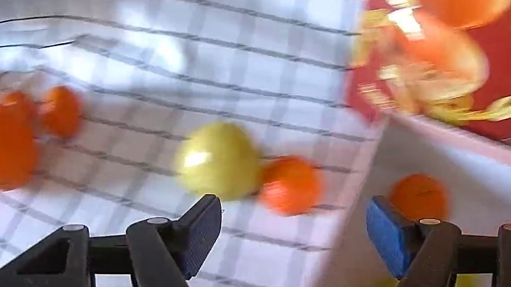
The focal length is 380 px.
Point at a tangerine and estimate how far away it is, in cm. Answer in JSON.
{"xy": [292, 182], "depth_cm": 27.0}
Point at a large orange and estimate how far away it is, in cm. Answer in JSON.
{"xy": [1, 147], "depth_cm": 24.7}
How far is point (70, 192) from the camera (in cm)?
28.5
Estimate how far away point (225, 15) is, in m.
0.36
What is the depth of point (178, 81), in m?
0.35
